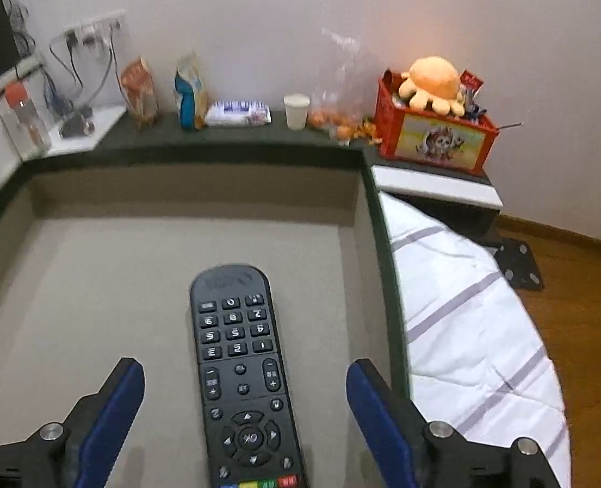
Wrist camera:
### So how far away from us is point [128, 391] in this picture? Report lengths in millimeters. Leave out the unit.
86

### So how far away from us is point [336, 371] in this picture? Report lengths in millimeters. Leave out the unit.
173

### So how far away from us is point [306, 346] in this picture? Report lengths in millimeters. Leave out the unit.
182

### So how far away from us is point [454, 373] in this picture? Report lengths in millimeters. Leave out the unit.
175

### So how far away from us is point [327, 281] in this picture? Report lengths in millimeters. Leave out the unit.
212

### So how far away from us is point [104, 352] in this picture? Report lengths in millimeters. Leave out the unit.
165

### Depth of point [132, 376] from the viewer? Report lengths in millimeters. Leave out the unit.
92

